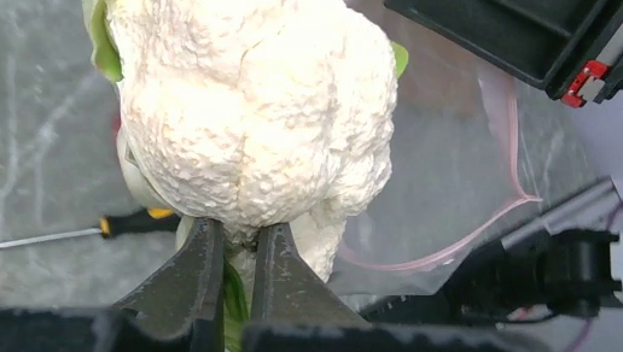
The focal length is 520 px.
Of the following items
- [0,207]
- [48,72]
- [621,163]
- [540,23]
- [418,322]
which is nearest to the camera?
[540,23]

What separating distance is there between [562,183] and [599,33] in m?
0.616

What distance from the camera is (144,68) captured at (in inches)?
4.74

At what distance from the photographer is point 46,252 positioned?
0.417m

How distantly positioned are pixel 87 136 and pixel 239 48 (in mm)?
388

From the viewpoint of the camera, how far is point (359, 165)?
0.462ft

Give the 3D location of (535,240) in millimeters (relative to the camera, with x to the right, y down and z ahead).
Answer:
(288, 83, 696)

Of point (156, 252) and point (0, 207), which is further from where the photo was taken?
point (156, 252)

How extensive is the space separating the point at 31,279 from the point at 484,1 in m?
0.385

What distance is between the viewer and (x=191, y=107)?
0.114 m

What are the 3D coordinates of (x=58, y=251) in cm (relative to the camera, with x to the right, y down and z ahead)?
(-21.1, 6.3, 42.2)

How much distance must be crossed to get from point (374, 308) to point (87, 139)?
1.099 feet

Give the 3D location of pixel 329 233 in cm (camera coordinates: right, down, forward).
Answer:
(0.5, 1.6, 15.1)

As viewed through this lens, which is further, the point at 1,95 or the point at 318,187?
the point at 1,95

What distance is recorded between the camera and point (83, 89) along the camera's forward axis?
46.3 centimetres

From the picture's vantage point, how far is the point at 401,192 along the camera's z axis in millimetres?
613

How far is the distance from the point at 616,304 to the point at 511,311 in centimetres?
12.4

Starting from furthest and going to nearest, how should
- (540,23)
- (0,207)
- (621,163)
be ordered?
(621,163)
(0,207)
(540,23)

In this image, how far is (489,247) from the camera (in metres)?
0.652

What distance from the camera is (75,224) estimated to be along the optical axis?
1.421 ft

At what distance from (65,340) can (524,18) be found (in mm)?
233

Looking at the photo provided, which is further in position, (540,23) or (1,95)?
(1,95)

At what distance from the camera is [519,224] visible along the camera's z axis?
70.5 centimetres
